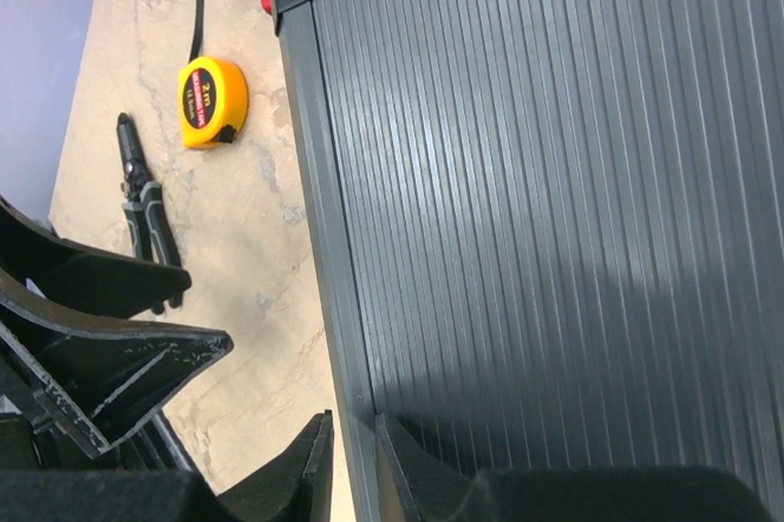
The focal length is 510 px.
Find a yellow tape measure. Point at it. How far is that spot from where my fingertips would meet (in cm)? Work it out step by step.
Where the fingertips would meet: pixel (354, 416), depth ≈ 14.6 cm
Yellow tape measure: pixel (211, 79), depth ≈ 33.8 cm
Forward = object depth - fingertip depth = 33.8 - 14.6 = 19.2 cm
Right of the fingertips ≈ -9.7 cm
Down from the fingertips ≈ -17.5 cm
Total distance = √(forward² + right² + down²) = √(19.2² + (-9.7)² + (-17.5)²) = 27.7 cm
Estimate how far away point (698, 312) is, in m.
0.096
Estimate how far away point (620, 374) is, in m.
0.105
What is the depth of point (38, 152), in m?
0.550
